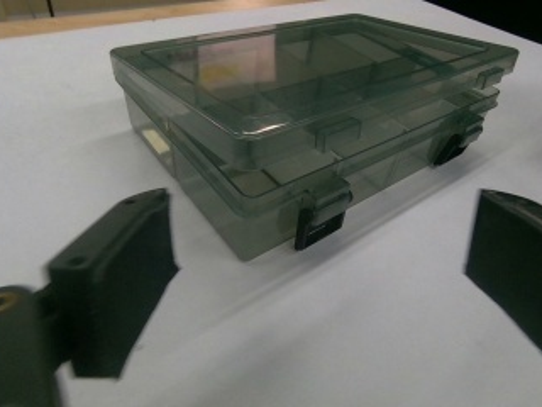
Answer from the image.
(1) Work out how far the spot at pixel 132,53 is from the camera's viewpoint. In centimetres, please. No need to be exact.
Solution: 21cm
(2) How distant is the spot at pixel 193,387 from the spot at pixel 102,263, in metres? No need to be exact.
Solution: 0.08m
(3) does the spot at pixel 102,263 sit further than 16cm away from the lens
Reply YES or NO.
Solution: NO
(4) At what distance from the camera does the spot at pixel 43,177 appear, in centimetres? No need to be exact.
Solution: 19cm
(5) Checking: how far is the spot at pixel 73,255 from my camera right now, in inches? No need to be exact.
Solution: 3in
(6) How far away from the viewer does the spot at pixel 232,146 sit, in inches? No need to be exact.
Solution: 5in
